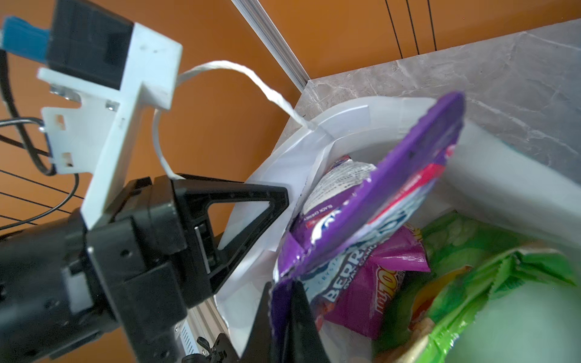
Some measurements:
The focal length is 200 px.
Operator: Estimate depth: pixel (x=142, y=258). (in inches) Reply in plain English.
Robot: Seen from the camera, pixel (x=142, y=258) lies at a depth of 3.1 inches.
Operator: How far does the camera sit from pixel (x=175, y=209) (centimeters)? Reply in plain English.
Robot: Pixel (x=175, y=209) appears at a camera distance of 8.9 centimeters.
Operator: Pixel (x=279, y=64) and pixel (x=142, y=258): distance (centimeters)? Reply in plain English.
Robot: The Euclidean distance from pixel (x=279, y=64) to pixel (x=142, y=258) measures 74.9 centimeters.
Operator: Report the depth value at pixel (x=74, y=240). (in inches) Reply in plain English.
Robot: From the viewpoint of this photo, pixel (x=74, y=240) is 3.6 inches away.
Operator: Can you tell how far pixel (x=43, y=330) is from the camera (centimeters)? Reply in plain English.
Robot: The camera sees pixel (x=43, y=330) at a depth of 8.5 centimeters.
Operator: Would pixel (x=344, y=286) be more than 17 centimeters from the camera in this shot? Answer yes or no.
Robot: no
